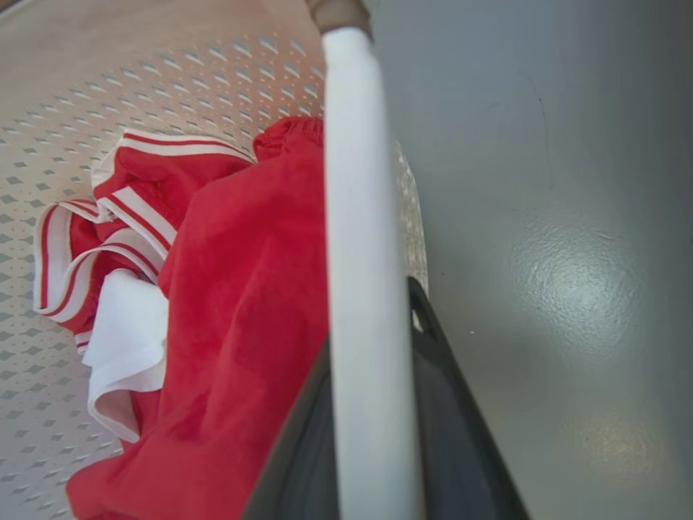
The distance between the lens and point 99,153 is 220 millimetres.
The range from the camera to point 452,284 is 200 millimetres.
The picture puts point 161,154 at a depth of 212 millimetres.
The camera is separated from point 471,152 by 201 millimetres.
The distance between the camera and point 502,332 comes out to 189 millimetres.
Comparing how far point 282,268 and point 121,362 are from the camera, the farther is point 121,362.
Taking depth into account, point 502,332 and point 452,284 are 37 millimetres apart.
